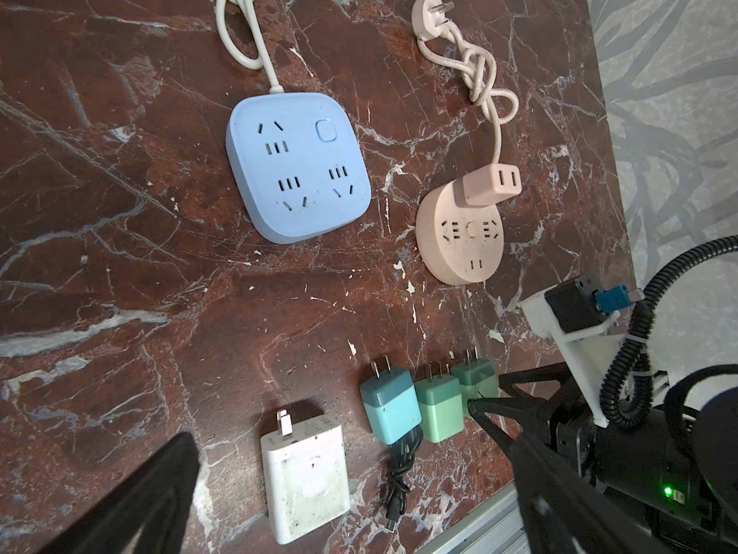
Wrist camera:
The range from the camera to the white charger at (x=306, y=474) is 20.7 cm.
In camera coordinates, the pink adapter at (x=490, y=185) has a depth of 27.6 cm.
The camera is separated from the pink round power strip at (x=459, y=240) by 30.9 cm.
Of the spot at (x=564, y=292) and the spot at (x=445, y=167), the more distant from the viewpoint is the spot at (x=445, y=167).
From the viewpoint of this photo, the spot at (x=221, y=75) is 23.4 cm away.
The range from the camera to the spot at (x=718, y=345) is 54.5 cm.
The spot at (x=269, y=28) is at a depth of 25.8 cm.
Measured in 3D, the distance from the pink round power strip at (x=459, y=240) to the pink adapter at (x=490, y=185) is 5.6 cm.
